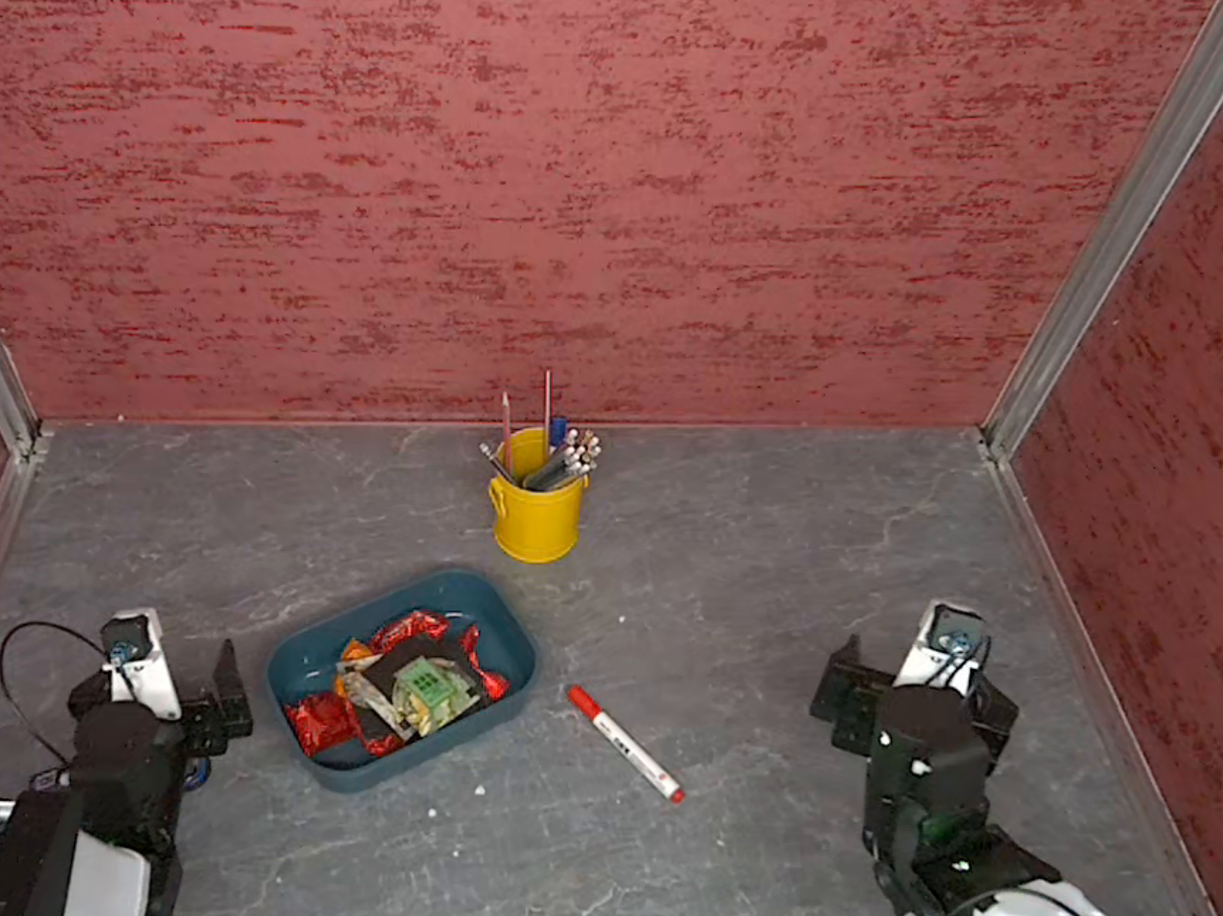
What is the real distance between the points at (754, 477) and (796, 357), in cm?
14.9
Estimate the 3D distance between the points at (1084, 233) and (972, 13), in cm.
29.8
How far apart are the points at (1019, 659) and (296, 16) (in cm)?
92.3
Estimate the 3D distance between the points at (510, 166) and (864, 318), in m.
0.448
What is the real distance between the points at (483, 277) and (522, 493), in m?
0.243
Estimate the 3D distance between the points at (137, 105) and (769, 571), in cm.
78.5
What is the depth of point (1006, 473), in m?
1.265
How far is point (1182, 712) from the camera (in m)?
0.977
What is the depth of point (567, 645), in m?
1.048
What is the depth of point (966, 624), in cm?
72.9
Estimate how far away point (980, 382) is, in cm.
122.6
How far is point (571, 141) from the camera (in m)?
0.980
